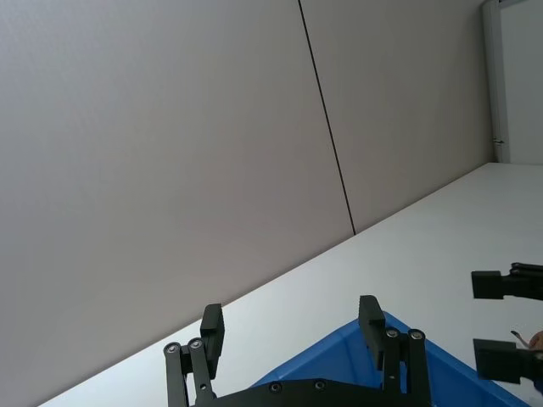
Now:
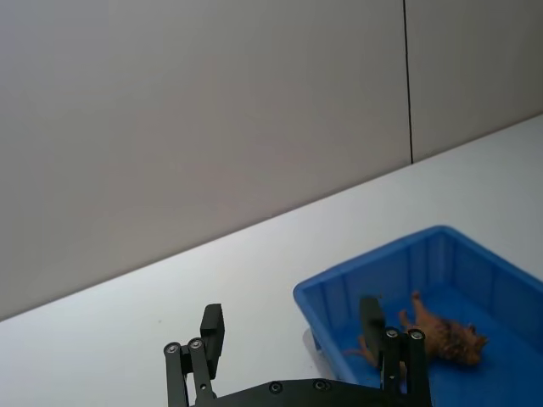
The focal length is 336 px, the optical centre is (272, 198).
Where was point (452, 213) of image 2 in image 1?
[394, 285]
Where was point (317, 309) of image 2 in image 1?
out of view
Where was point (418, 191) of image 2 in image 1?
[362, 264]
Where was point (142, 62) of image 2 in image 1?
[67, 170]
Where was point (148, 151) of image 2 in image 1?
[77, 257]
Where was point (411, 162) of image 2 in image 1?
[354, 233]
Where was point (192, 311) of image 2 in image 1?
out of view
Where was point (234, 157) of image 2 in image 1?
[172, 251]
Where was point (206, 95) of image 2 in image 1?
[137, 194]
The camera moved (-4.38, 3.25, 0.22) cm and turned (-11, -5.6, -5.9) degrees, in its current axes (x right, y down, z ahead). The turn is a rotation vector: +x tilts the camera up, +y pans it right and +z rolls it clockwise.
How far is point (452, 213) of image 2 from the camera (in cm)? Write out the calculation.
In image 1: (394, 285)
Lens distortion: small
Without the rotation = (394, 285) rotated by (11, 5.6, 5.9) degrees = (421, 234)
Parallax in x = 421 - 452 = -31 px
Pixels from centre = 421 - 272 = 149 px
Depth = (focal length * move right - pixels from centre * move ahead) / parallax = (336 * (-4.38) - 149 * 0.22) / (-31) = (-1471.68 - 32.78) / (-31) = -1504.46 / (-31) = 48.5 cm
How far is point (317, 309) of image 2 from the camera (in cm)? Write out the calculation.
In image 1: out of view, so can't triangulate
Estimated depth ~ 31.4 cm
